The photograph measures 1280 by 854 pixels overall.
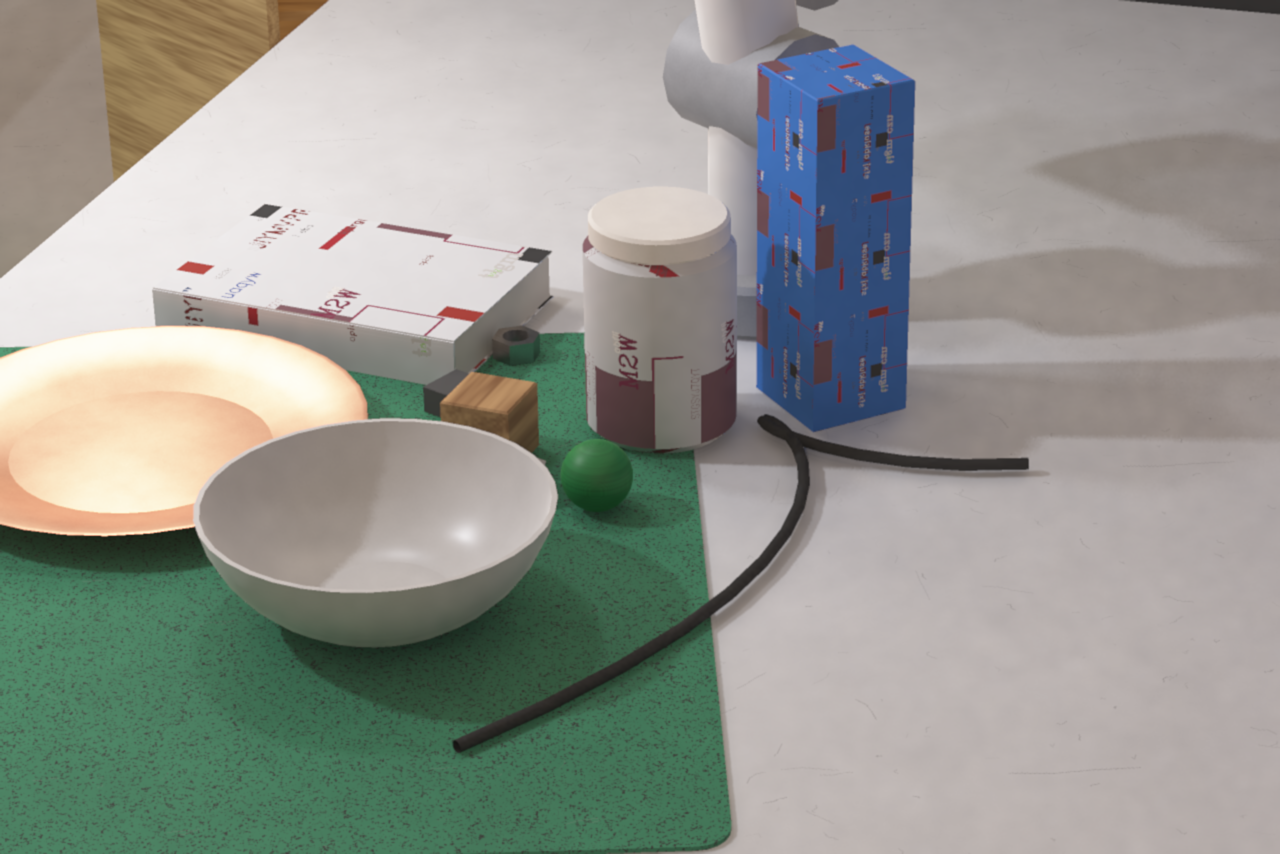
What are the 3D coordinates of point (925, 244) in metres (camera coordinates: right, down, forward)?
(0.186, -0.119, 2.039)

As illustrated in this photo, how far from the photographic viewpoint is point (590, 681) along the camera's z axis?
154.9cm

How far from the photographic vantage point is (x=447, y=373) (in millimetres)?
1850

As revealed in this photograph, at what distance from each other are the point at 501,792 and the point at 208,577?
0.263 m

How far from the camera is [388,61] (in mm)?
2353

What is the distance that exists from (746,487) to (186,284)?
1.301 feet

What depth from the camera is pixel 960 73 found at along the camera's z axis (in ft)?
7.596

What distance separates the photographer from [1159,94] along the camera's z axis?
2.272 metres

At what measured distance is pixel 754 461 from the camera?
177.3 centimetres

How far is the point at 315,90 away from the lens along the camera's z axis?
230.1 centimetres

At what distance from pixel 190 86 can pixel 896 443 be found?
62.52 inches

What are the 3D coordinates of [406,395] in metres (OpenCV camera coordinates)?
(-0.138, -0.019, 1.847)

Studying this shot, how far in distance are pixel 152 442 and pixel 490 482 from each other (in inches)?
9.25

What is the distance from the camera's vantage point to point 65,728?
1.529 m

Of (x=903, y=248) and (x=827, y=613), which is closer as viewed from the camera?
(x=827, y=613)

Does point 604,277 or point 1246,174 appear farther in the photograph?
point 1246,174

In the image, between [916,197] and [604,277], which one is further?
[916,197]
